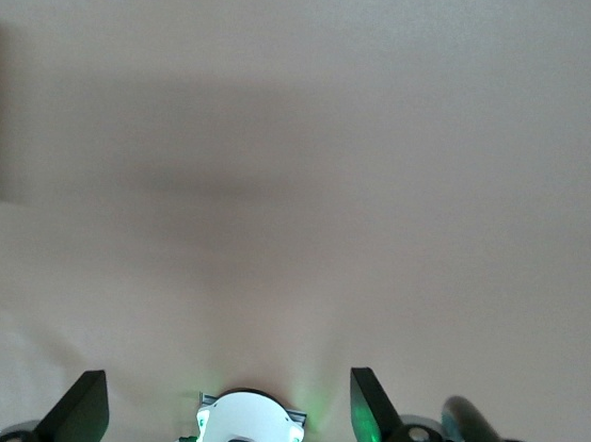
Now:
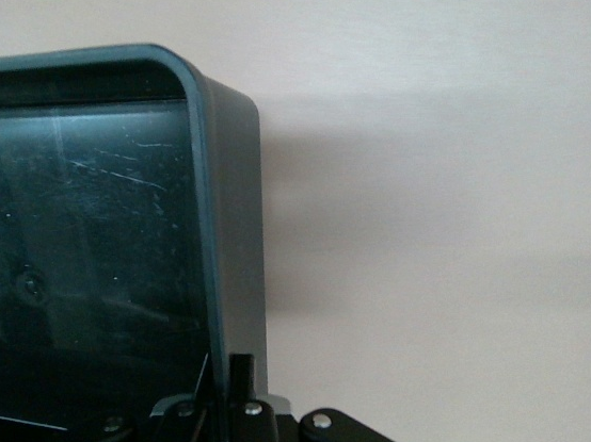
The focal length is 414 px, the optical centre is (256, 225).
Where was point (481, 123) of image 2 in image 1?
[533, 45]
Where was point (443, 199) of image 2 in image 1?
[500, 88]
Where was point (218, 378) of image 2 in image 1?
on the gripper
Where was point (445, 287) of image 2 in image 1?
[488, 141]
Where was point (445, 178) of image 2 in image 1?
[504, 75]
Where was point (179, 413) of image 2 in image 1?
on the gripper
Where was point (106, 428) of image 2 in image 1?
on the gripper
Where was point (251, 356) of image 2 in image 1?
on the gripper
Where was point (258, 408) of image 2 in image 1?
on the gripper
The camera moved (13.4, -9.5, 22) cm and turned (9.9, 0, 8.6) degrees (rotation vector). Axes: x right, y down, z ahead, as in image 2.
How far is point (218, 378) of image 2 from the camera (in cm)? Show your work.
Match in image 1: it moves with the camera, so can't triangulate
Estimated depth ≈ 13.1 cm
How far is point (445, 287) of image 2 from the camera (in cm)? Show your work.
Match in image 1: (488, 141)
Lens distortion: small
Corrected for the turn = (488, 141) rotated by (-9.9, 0, -8.6) degrees = (472, 181)
Parallax in y = 181 - 287 = -106 px
Pixels from centre = 181 - 225 = -44 px
Depth = (focal length · move down - pixels from centre · move ahead) / parallax = (414 · (-9.5) - (-44) · 22) / (-106) = (-3933 - (-968)) / (-106) = -2965 / (-106) = 28.0 cm
